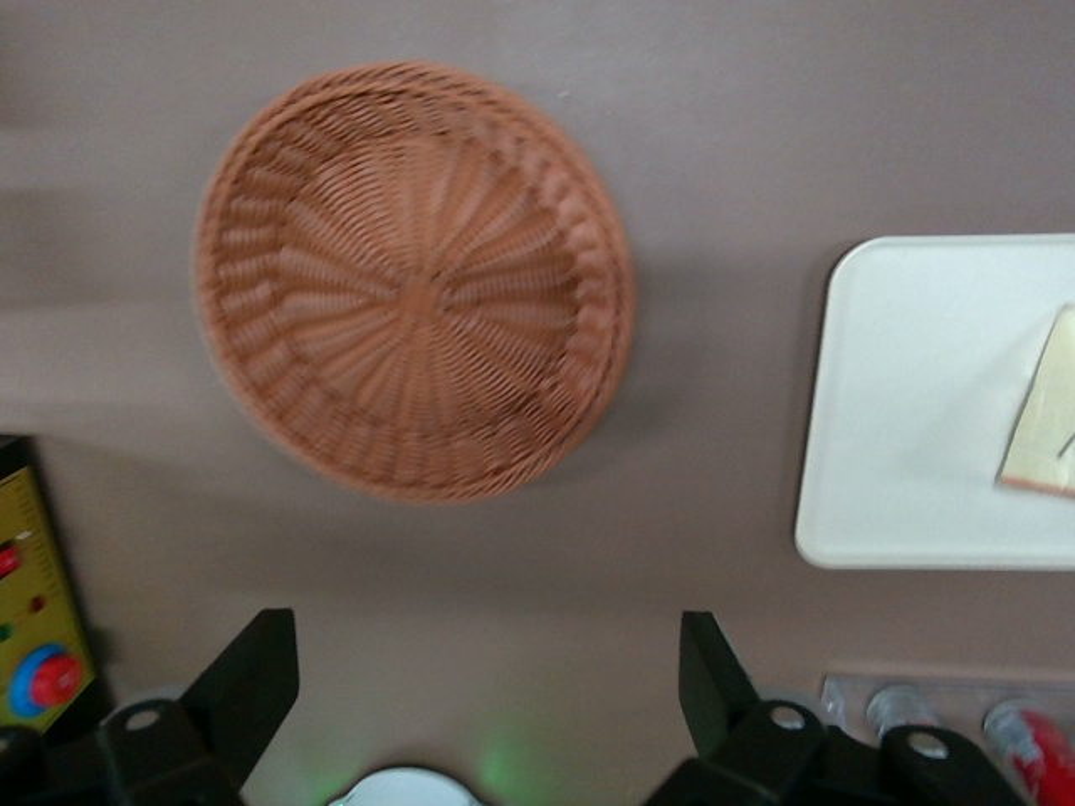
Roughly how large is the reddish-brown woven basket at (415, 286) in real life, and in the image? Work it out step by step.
Real size ≈ 29.0 cm
Opposite edges: (253, 120), (575, 442)
Apparent size = √((575 − 253)² + (442 − 120)²) = 455 px
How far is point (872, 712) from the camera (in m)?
0.60
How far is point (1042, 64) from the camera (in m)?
0.40
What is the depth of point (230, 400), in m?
0.53
